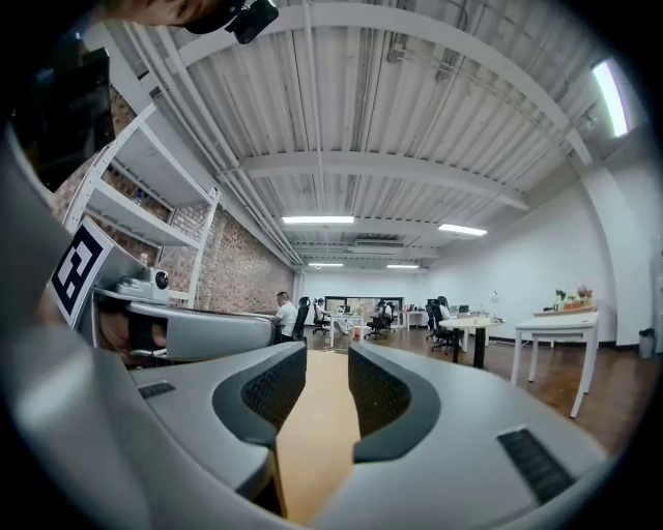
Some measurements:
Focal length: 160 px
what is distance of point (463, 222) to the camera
roughly 294 cm
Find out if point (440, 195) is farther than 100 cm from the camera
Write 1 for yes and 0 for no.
1
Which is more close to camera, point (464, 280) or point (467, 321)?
point (467, 321)
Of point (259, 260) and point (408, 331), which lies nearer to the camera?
point (259, 260)
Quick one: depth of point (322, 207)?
roughly 275 cm
